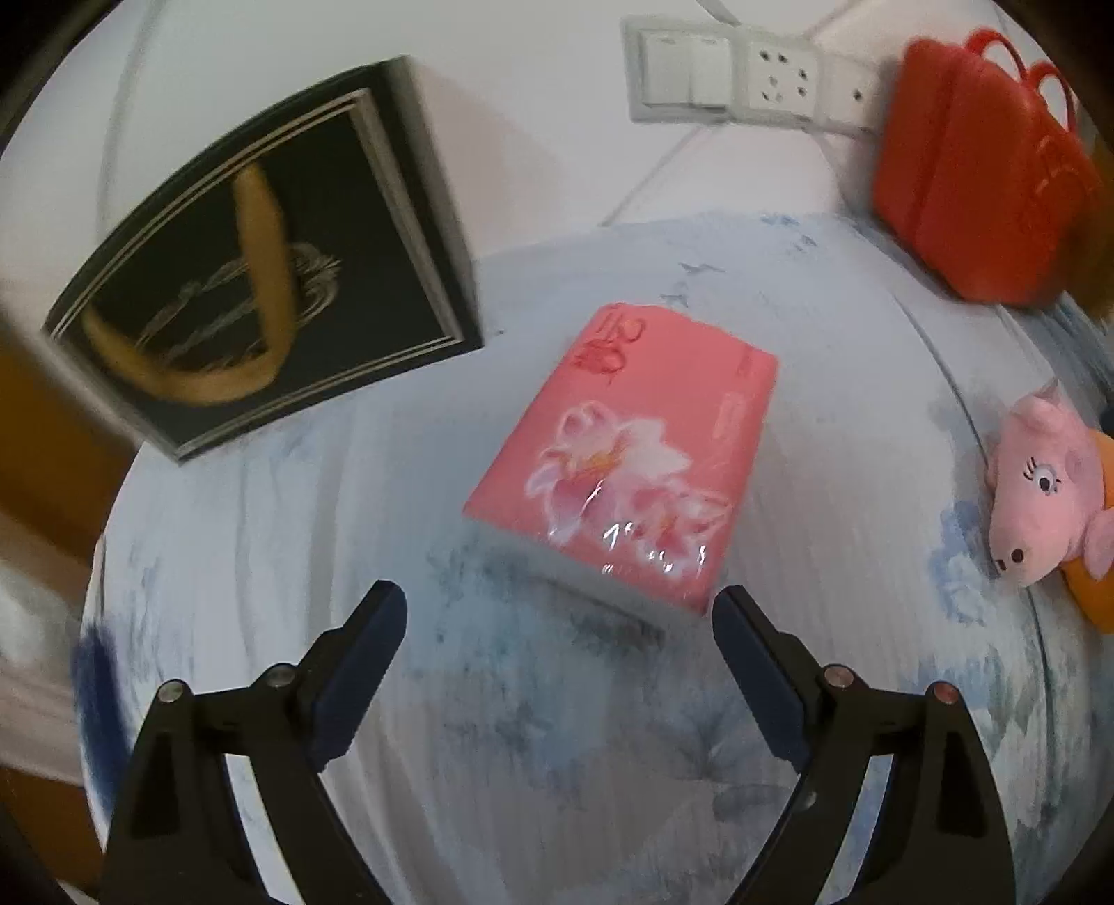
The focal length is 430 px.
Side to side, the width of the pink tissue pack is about 7.8cm.
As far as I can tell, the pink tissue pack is 13.5cm from the camera.
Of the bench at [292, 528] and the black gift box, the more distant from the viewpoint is the bench.
